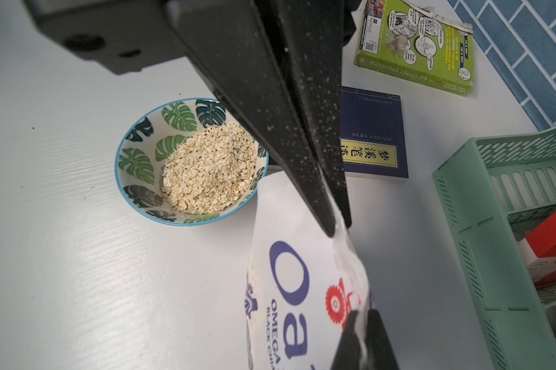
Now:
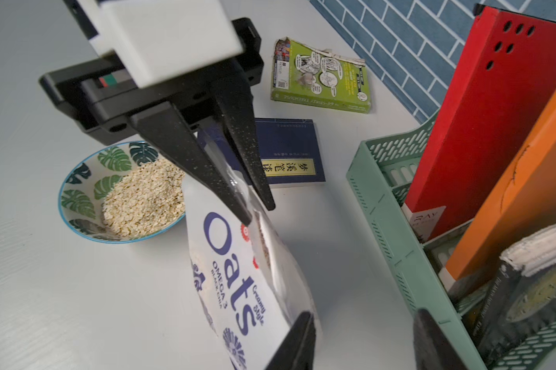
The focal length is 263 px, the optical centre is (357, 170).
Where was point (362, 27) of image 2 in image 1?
out of view
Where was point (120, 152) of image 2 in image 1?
[185, 110]
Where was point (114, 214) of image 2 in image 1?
[173, 182]
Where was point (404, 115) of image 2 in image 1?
[510, 103]
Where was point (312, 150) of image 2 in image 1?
[397, 135]
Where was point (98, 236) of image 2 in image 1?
[152, 212]
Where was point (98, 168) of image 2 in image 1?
[161, 125]
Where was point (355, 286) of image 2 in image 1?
[430, 321]
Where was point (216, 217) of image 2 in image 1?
[287, 251]
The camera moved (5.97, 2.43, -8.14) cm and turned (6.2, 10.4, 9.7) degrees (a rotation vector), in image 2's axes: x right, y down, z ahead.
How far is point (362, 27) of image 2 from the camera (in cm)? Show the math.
Match in image 1: out of view, so can't triangulate
Estimated depth ~ 66.2 cm
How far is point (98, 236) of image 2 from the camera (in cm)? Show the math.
Match in image 1: (152, 212)
Lens distortion: small
With the camera's turn undone = (152, 212) rotated by (-6.2, -10.4, -9.7) degrees = (68, 299)
Disparity in y = 299 - 236 = 63 px
Pixels from centre = 299 - 170 = 129 px
Depth = (focal length * move down - pixels from centre * move ahead) / disparity = (263 * 2.43 - 129 * (-8.14)) / 63 = (639.09 - (-1050.06)) / 63 = 1689.15 / 63 = 26.8 cm
